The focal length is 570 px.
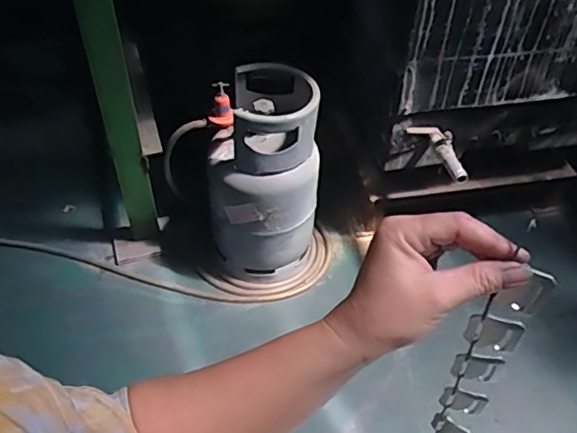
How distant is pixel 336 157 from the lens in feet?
5.268

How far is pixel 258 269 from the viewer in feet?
5.448

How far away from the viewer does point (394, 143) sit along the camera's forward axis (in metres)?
1.561

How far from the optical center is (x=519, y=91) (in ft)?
4.979

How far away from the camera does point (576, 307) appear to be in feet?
5.327

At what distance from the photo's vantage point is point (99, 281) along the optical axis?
1.680m

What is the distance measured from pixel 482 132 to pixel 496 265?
136.2 centimetres

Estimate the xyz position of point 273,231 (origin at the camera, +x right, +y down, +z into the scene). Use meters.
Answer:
(-0.041, 0.041, 1.524)

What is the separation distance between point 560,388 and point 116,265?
4.231 feet

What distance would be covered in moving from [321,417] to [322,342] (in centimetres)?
106.9

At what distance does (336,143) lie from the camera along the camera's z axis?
1.573 m

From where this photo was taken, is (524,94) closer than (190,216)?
Yes

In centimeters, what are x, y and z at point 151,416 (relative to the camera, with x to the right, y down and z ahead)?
(-8.9, 13.0, 37.2)

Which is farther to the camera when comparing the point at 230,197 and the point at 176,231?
the point at 176,231

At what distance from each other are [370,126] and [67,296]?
997 millimetres

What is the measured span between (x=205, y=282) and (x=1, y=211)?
2.258ft

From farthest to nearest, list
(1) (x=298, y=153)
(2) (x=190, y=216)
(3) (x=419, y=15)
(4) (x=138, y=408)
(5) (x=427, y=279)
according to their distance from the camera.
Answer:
1. (2) (x=190, y=216)
2. (1) (x=298, y=153)
3. (3) (x=419, y=15)
4. (4) (x=138, y=408)
5. (5) (x=427, y=279)

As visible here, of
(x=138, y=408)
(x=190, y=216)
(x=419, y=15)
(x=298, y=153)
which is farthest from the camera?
(x=190, y=216)

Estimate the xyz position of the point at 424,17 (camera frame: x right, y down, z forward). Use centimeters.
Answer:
(30.9, -45.1, 129.4)

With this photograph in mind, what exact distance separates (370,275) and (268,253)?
1264 millimetres

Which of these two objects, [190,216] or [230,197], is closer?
[230,197]

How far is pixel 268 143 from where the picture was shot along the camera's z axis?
141.7 centimetres

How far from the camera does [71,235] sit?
1.760 m
